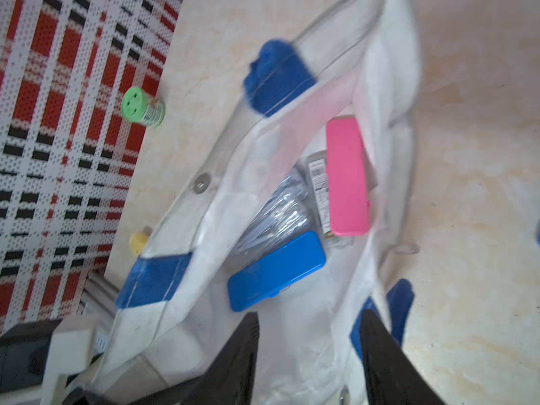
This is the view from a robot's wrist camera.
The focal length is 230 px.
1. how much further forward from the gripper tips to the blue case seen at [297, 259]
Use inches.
7.0
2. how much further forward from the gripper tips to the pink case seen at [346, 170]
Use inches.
9.0
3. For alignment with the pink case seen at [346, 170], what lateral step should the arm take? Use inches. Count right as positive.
2.3
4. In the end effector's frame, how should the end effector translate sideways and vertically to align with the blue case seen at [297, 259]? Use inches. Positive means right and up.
[-0.3, -4.5]
